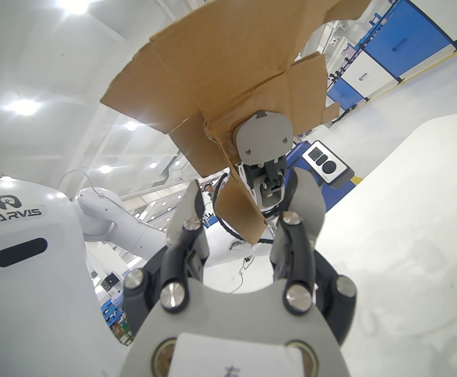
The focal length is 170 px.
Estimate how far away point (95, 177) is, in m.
4.256
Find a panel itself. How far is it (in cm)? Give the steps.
Location: (364, 75)
Endpoints: (351, 63), (379, 88)
Span in pixels = sqrt((379 - 351)^2 + (88 - 63)^2) = 38 px
Actual span: about 84.0 cm
Distance from the camera = focal length * actual span / span in pixels = 170 * 84.0 / 38 = 375.8 cm
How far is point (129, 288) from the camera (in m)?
0.066
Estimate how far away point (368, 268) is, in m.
0.331
